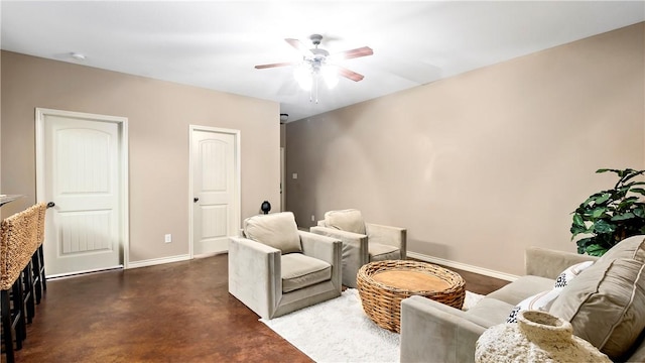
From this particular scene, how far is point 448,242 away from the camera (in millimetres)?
4207

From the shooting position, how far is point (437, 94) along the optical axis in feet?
14.0

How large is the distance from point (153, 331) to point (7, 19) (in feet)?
9.54

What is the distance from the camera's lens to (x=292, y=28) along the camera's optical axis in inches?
111

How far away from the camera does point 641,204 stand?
2.39 m

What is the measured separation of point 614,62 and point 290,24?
3.01 metres

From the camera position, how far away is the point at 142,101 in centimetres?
411

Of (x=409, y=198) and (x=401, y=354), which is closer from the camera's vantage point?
(x=401, y=354)

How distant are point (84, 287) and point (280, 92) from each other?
349 cm

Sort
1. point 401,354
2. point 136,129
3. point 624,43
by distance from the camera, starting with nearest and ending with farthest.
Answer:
point 401,354
point 624,43
point 136,129

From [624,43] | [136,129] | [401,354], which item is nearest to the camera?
[401,354]

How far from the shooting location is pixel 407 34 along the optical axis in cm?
295

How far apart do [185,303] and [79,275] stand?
69.8 inches

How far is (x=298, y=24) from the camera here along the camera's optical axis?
2746 mm

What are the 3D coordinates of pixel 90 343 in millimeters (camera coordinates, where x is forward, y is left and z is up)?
(2244, 1674, -1166)

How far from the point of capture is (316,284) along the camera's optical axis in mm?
2832

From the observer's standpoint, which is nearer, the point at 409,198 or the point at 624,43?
the point at 624,43

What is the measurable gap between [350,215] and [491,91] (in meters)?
2.26

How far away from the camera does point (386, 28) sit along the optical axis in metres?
2.83

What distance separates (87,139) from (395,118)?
4.17 meters

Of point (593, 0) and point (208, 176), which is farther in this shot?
point (208, 176)

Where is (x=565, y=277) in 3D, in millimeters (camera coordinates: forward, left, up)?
(1649, -1289, -510)

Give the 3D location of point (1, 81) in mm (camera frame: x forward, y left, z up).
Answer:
(3281, 3383, 1057)
